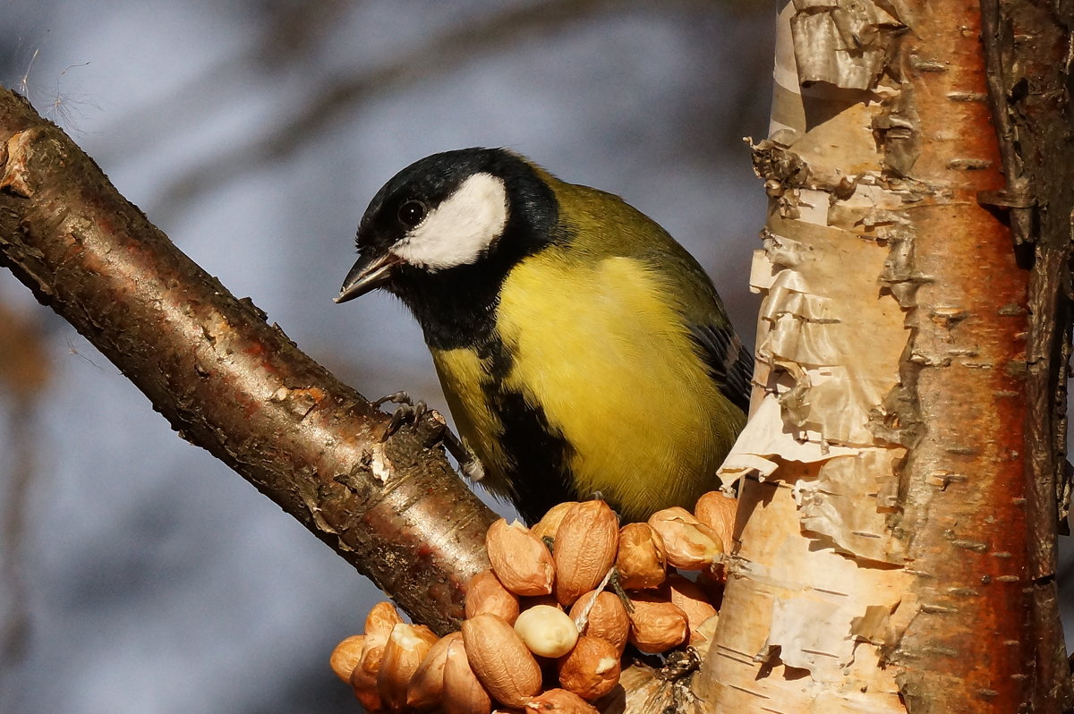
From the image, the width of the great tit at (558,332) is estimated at 44 millimetres.
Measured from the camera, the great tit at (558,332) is 247 millimetres away.
